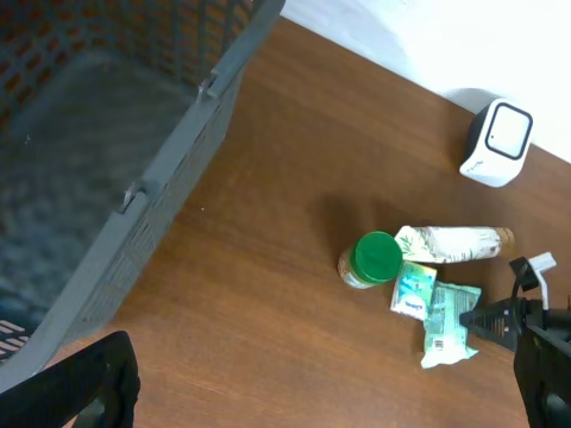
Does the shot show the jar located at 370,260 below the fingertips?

No.

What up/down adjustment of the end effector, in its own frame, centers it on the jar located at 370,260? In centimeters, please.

The gripper should go 20.1 cm down.

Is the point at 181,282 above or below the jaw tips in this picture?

The point at 181,282 appears above the jaw tips in the picture.

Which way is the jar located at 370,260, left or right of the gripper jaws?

I'd say right.

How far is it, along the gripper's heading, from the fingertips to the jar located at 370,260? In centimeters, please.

Roughly 35.3 cm ahead of the tips.

